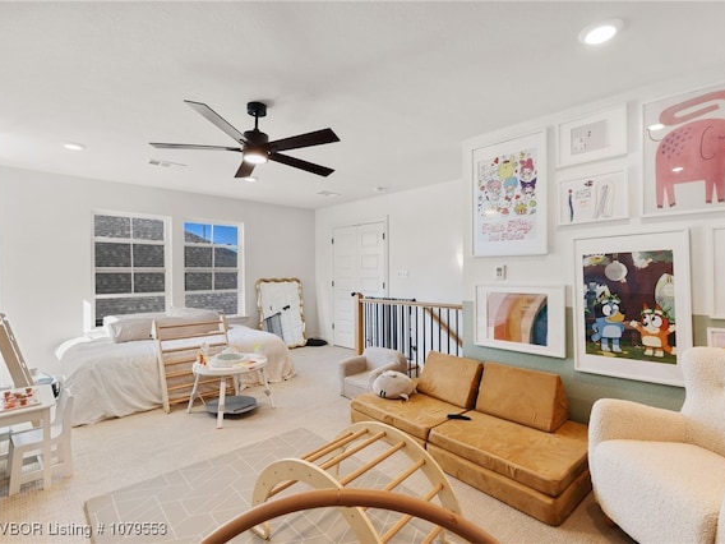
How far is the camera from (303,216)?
6.98 m

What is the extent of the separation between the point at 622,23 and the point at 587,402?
93.8 inches

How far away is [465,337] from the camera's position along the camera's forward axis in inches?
132

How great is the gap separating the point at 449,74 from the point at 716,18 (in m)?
1.31

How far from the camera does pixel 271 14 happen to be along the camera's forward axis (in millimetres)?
1718

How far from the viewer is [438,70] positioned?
219cm

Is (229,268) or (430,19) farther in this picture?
(229,268)

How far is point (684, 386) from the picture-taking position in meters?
2.09

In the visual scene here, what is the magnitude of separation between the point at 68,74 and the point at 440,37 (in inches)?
90.0

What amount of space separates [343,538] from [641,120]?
319 centimetres

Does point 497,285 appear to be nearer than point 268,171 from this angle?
Yes

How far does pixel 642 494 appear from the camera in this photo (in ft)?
5.01

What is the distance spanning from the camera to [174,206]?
5438 millimetres

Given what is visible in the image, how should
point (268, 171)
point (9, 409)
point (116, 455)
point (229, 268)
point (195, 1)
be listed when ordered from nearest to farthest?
point (195, 1), point (9, 409), point (116, 455), point (268, 171), point (229, 268)

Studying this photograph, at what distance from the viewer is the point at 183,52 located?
2.04 meters

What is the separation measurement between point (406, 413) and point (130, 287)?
4394 millimetres

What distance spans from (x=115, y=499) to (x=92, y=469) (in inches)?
21.5

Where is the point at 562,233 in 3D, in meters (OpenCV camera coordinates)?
(1.56, -0.30, 2.71)

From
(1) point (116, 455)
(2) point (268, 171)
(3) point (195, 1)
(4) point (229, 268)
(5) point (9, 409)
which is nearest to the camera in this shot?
(3) point (195, 1)

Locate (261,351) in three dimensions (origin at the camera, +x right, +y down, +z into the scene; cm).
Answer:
(-126, 100, 450)

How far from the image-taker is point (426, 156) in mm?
3847

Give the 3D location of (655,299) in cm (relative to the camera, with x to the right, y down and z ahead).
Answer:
(194, 18, 227)
